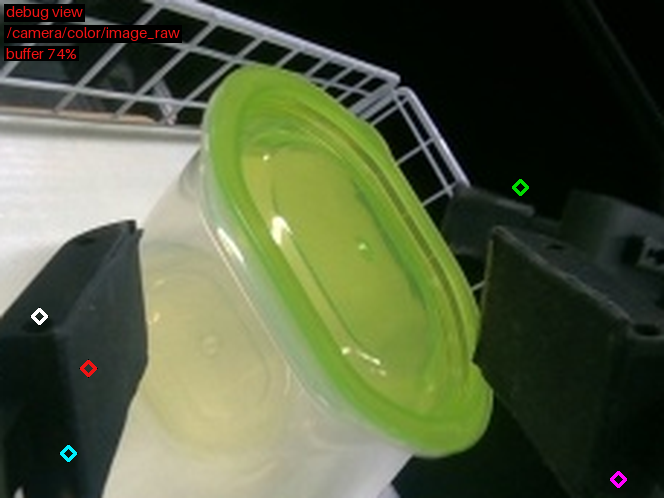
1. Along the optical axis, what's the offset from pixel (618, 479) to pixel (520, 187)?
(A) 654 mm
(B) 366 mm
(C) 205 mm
(A)
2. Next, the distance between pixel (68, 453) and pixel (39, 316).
19 mm
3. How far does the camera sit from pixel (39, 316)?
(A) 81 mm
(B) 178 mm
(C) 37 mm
(A)
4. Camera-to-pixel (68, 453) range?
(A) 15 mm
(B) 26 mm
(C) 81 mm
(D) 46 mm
(C)
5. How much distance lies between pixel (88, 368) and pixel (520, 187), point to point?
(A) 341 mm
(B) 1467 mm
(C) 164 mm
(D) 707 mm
(D)
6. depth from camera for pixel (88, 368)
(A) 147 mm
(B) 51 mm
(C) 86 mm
(C)
